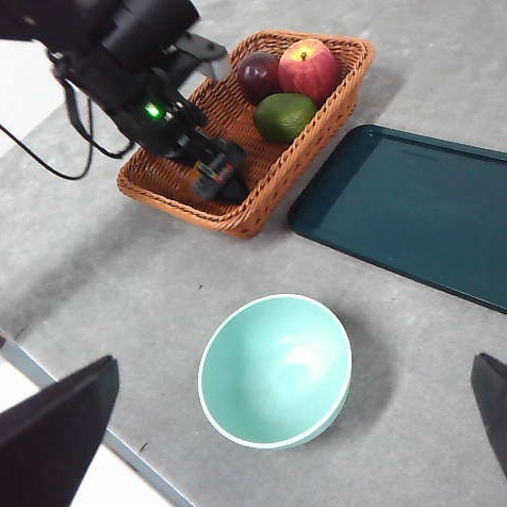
whats the distance gripper tips -> the dark teal rectangular tray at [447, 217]
I need it in mm.
364mm
